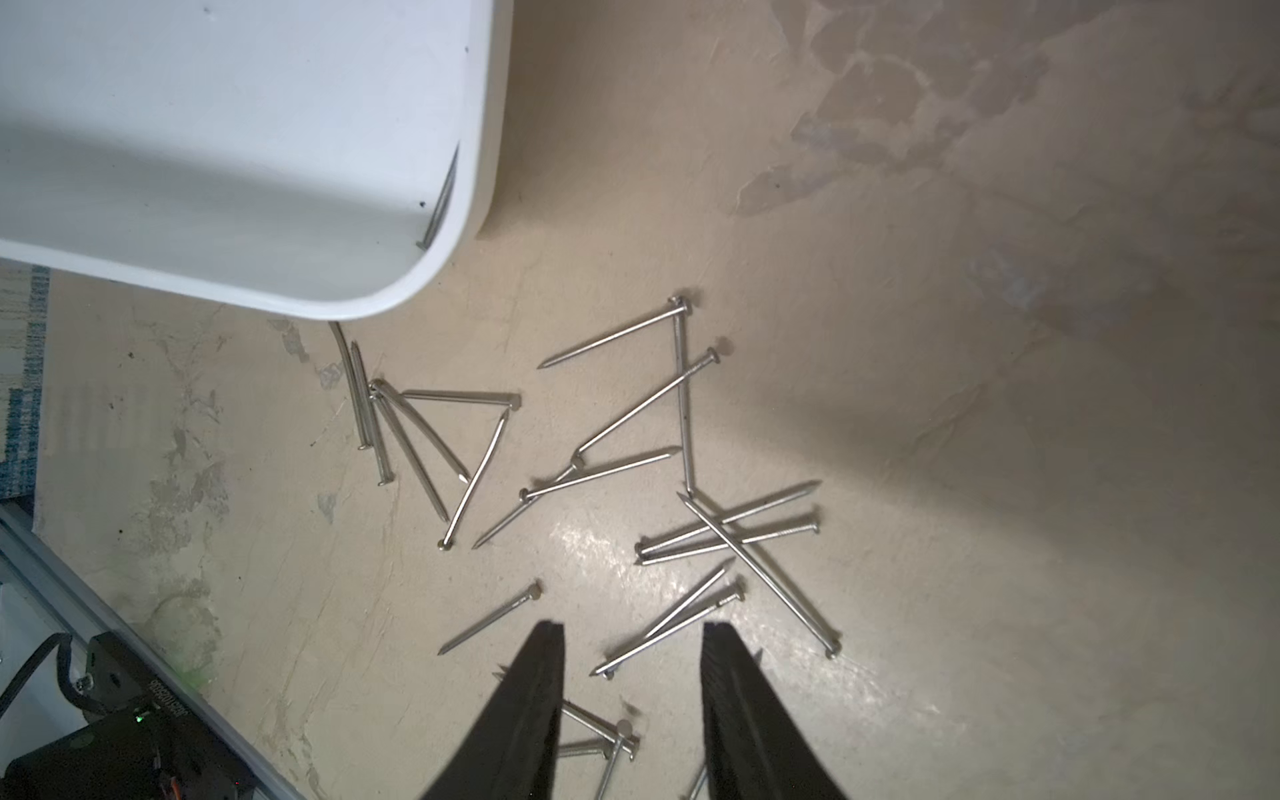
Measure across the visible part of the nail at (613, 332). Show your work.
Actual size: about 6.4 cm
Opposite edges: (551, 356), (688, 304)
Size in the image = sqrt((688 - 551)^2 + (356 - 304)^2) = 147 px
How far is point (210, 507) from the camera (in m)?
0.31
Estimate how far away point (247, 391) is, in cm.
28.6
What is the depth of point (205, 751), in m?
0.30
